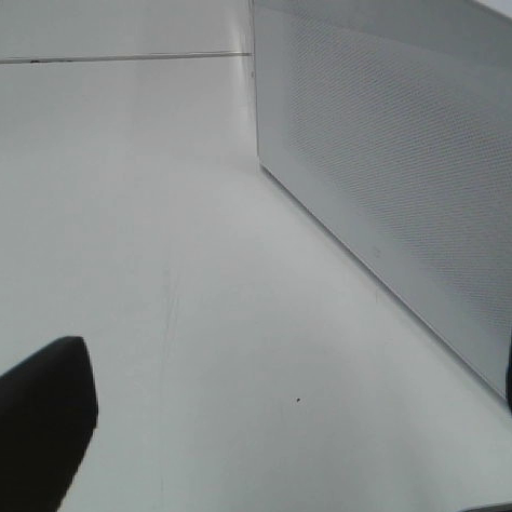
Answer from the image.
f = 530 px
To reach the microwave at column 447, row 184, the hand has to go right.
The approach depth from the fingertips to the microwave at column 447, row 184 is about 22.4 cm.
